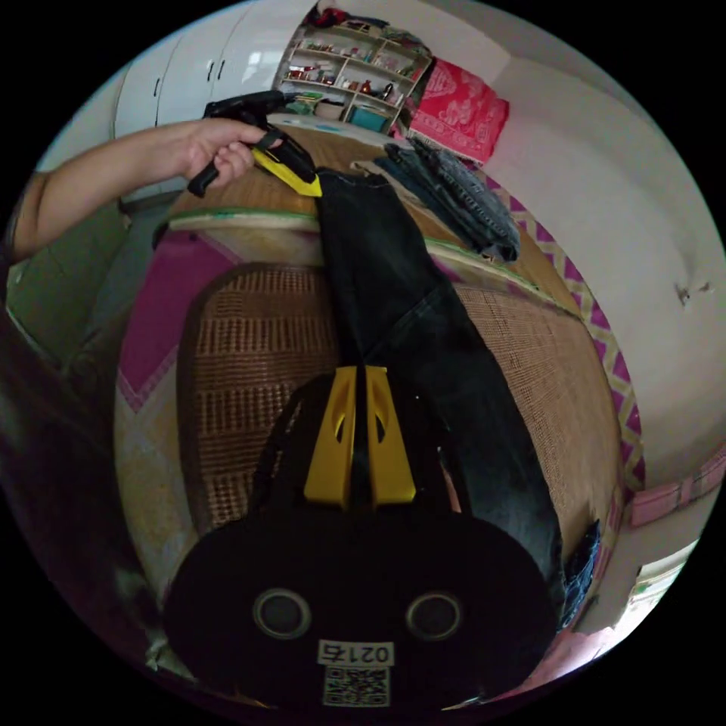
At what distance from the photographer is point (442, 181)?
0.39 metres

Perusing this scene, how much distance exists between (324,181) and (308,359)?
380 millimetres

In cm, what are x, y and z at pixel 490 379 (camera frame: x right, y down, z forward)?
(19.3, 1.7, 28.8)

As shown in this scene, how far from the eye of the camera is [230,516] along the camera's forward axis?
0.437 ft

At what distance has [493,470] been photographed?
228 mm

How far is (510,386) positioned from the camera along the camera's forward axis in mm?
327

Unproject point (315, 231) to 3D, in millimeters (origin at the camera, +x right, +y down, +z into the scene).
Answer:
(-77, -230, 317)

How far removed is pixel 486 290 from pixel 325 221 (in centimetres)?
36.9

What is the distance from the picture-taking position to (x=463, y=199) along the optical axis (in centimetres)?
38.2

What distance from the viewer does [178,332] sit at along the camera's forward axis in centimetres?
18.0

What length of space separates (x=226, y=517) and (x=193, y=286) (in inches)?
10.00

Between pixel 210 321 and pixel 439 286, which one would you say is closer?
pixel 210 321

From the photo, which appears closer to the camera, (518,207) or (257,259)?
(257,259)

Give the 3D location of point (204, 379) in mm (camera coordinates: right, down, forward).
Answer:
(-144, 11, 166)

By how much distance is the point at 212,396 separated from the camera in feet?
0.54

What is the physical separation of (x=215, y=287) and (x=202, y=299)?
0.80 inches

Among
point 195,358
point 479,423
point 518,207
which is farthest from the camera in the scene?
point 518,207

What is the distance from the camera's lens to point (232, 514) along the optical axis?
135mm

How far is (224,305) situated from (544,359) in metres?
0.67

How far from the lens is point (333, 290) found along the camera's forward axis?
250 mm

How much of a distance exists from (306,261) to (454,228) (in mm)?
404

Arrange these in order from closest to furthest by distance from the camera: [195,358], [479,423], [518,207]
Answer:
[195,358] < [479,423] < [518,207]

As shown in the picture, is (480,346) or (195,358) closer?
(195,358)
